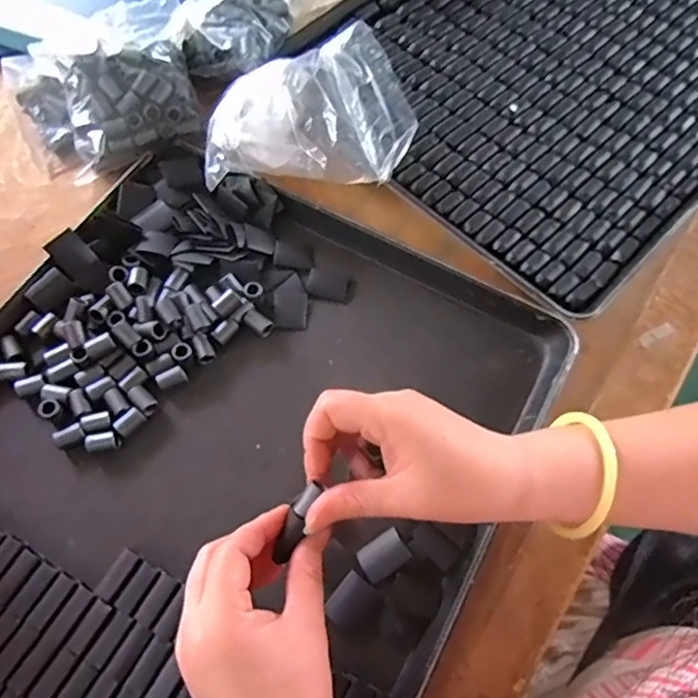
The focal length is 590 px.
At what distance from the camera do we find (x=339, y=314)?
0.473 m

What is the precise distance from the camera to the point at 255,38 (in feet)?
1.724

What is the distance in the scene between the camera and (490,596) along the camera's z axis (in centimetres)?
38.5

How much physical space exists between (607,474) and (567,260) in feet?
0.730

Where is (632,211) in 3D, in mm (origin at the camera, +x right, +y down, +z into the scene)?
(247, -120, 505)

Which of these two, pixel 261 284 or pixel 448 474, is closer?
pixel 448 474

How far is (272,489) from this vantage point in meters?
0.405

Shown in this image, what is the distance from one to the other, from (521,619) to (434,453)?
172 mm

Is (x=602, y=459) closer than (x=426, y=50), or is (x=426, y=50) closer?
(x=602, y=459)

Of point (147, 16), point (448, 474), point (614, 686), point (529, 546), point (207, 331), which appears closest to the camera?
point (448, 474)

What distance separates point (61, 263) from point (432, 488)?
1.130 ft

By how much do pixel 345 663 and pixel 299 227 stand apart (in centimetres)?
33.6

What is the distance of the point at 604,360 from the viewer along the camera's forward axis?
46.0cm

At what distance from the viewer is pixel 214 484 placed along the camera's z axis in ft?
1.341

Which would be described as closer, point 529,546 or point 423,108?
point 529,546

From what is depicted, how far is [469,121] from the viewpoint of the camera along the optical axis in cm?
54.7

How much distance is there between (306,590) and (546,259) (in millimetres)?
328

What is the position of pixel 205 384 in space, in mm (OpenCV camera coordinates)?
(-107, 27, 443)

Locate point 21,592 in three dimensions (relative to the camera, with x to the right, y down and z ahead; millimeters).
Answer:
(-206, 153, 371)

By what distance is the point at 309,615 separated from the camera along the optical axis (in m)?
0.298

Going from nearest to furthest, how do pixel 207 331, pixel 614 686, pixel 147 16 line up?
pixel 614 686 < pixel 207 331 < pixel 147 16

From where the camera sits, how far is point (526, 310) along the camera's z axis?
45.5 centimetres

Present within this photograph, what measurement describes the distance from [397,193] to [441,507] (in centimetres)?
29.7
